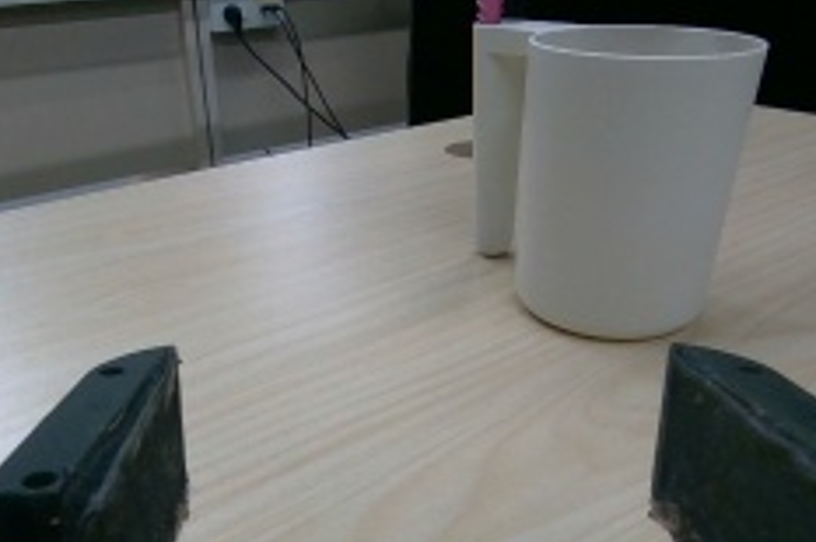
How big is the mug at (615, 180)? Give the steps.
Real size ~ 11.8 cm
Endpoints: (611, 337), (620, 26)
Size in the image = sqrt((620 - 611)**2 + (337 - 26)**2) = 311 px
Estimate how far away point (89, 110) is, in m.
1.598
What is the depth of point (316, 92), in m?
1.827
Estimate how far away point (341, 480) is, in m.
0.210
